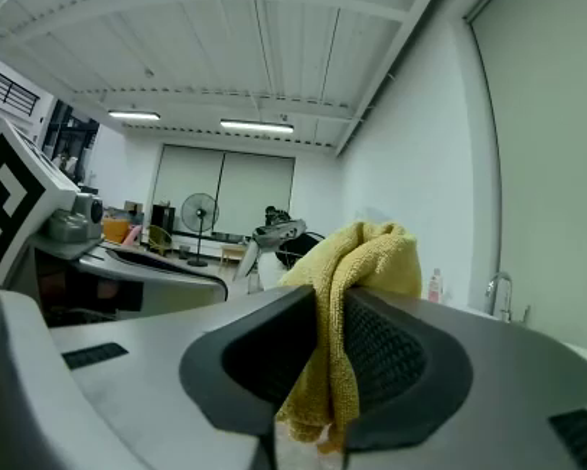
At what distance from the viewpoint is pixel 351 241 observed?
0.395 feet

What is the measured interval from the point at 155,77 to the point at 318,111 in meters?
2.667

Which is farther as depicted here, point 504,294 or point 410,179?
point 410,179

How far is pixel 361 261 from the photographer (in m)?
0.113

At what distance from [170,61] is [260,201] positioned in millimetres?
2724

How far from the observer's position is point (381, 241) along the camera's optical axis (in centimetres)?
11.5

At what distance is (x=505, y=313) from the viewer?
1.839 feet

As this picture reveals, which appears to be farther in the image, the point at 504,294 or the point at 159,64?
the point at 159,64

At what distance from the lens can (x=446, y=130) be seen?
0.954 meters

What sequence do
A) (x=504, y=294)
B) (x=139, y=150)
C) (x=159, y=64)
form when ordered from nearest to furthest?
(x=504, y=294) → (x=159, y=64) → (x=139, y=150)

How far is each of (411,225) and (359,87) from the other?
6.521 feet

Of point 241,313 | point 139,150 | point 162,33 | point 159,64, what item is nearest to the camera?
point 241,313

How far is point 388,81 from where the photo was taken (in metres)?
1.830

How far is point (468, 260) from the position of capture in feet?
2.739

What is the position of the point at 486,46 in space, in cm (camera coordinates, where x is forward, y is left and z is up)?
(62.5, -108.2, 101.6)

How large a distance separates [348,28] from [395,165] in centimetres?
137.4

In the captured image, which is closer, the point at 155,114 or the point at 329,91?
the point at 329,91

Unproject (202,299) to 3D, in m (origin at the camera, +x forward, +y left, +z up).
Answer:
(0.146, 0.060, -0.044)

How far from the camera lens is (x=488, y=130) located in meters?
0.753

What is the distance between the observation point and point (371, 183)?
2.394m

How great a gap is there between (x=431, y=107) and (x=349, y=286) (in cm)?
154.9

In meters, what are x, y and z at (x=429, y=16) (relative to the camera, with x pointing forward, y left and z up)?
(0.897, -0.985, 1.603)

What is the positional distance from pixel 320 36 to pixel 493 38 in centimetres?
158.5
